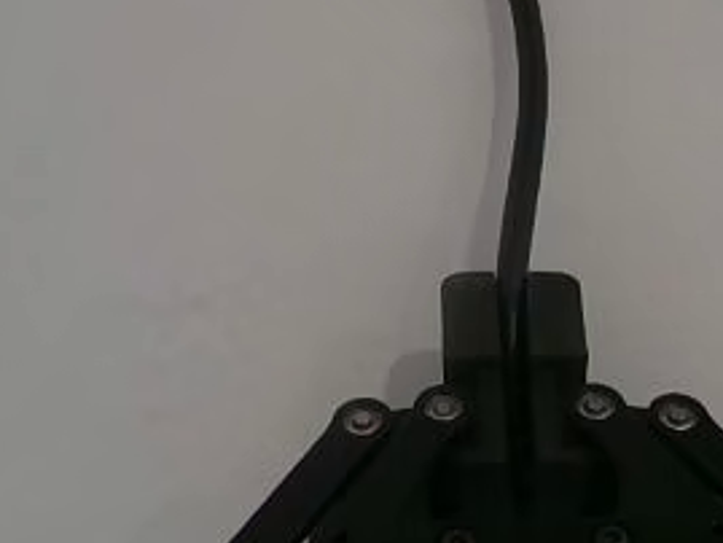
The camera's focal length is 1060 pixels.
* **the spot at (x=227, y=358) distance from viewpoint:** 20 cm.
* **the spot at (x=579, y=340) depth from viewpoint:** 16 cm.
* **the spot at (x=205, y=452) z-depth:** 20 cm.
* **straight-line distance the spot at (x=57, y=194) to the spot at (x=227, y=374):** 5 cm.
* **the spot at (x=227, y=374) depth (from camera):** 20 cm.
